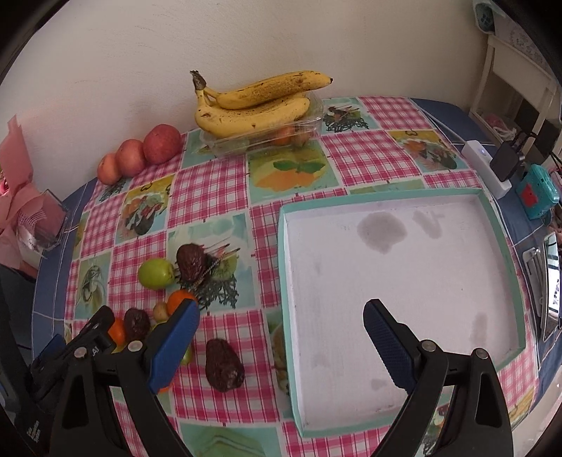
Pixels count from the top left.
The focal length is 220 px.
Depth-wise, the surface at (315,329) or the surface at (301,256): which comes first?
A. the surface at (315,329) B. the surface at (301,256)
A. the surface at (315,329)
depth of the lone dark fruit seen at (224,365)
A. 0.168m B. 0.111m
A. 0.168m
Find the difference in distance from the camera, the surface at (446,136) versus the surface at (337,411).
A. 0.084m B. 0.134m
B. 0.134m
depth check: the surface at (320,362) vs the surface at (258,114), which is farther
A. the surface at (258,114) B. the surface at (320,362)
A. the surface at (258,114)
